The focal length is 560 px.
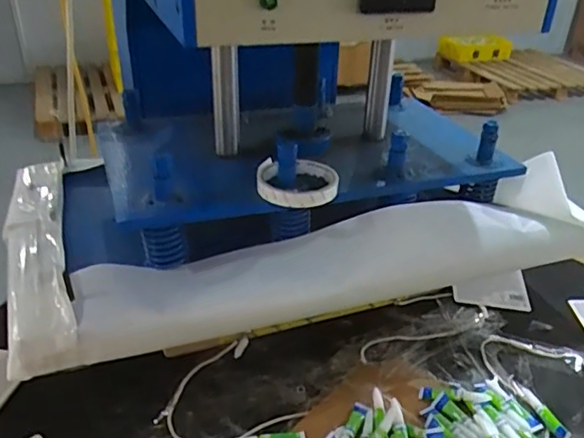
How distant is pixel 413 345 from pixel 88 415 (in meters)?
0.411

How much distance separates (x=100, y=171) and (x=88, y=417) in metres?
0.331

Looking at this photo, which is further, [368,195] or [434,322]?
[434,322]

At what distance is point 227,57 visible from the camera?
1.892ft

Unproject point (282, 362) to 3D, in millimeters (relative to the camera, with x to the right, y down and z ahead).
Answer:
(-12, 181, 693)

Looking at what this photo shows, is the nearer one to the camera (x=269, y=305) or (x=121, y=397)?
(x=269, y=305)

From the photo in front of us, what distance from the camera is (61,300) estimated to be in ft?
1.735

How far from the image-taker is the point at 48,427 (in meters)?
0.615

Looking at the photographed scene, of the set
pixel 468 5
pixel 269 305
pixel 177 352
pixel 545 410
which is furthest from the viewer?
pixel 177 352

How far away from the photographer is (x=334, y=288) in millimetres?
597

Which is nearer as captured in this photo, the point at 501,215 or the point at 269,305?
the point at 269,305

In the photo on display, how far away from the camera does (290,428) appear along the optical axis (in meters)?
0.611

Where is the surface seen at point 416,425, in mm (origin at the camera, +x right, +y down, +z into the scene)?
(139, 231, 607)

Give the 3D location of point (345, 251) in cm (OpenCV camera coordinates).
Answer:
(5.9, 3.6, 60.5)

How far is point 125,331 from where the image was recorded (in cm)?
54.2

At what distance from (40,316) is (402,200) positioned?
403 millimetres

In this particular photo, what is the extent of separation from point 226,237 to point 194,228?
39 mm

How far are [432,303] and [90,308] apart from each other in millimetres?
487

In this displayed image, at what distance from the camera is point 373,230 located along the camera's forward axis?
0.613 metres

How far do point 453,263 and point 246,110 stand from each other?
1.248 feet

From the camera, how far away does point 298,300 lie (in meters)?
0.581

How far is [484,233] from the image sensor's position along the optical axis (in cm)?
65.9

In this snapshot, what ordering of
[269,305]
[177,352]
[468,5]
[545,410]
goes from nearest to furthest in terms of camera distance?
[468,5], [269,305], [545,410], [177,352]
